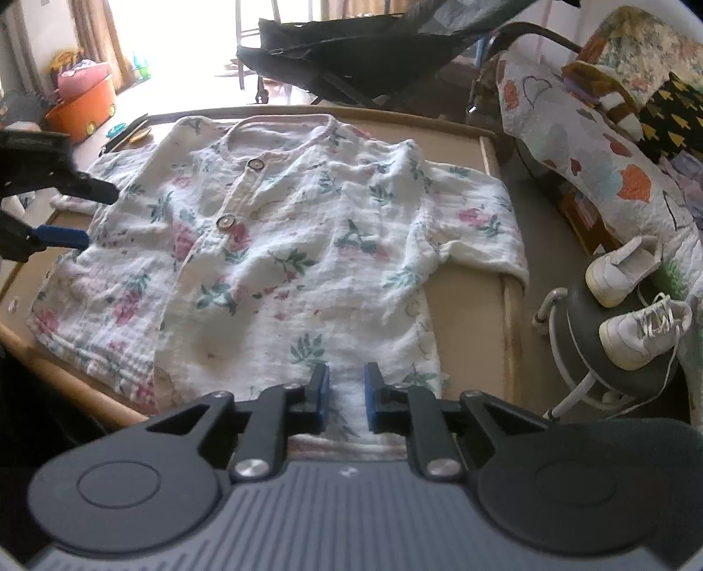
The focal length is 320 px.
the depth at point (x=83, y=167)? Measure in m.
I'd estimate 1.179 meters.
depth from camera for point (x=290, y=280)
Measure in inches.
It's about 7.8 inches away.
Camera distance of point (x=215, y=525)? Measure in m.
That's 0.036 meters.
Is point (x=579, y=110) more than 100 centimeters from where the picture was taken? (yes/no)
No
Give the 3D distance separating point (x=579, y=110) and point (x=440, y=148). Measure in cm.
roughly 67.6 centimeters
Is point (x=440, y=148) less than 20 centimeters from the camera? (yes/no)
No
